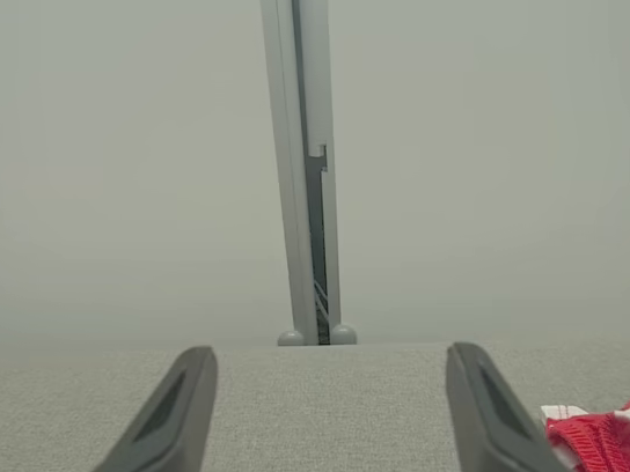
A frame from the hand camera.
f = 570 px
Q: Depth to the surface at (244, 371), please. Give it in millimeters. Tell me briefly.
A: The distance from the camera to the surface at (244, 371) is 481 mm.
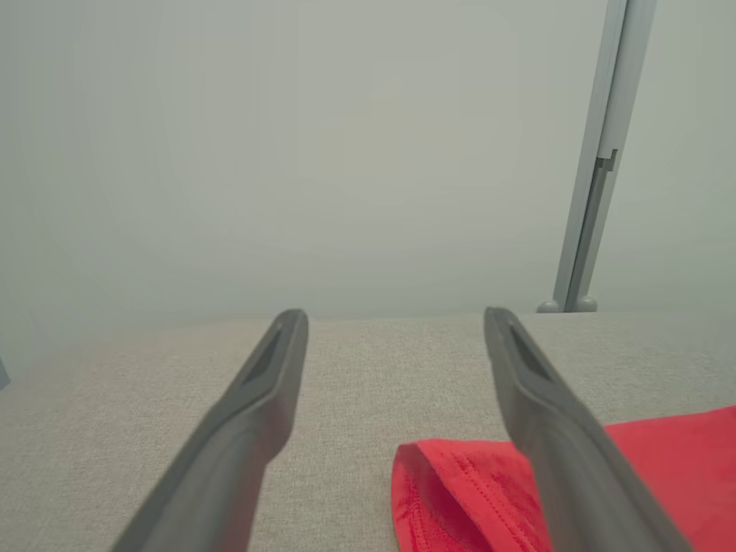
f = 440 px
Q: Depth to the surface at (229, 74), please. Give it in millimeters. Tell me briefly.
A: The distance from the camera to the surface at (229, 74) is 611 mm.
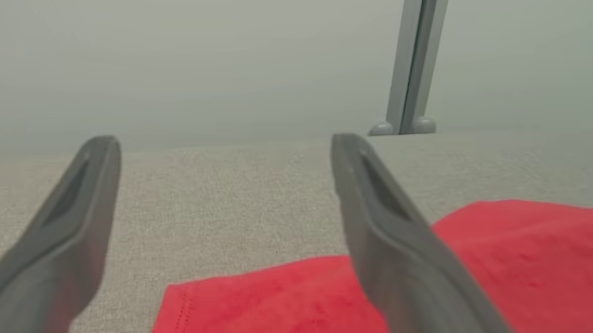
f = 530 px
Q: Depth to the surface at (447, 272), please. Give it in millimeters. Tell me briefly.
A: The distance from the camera to the surface at (447, 272) is 77 mm.
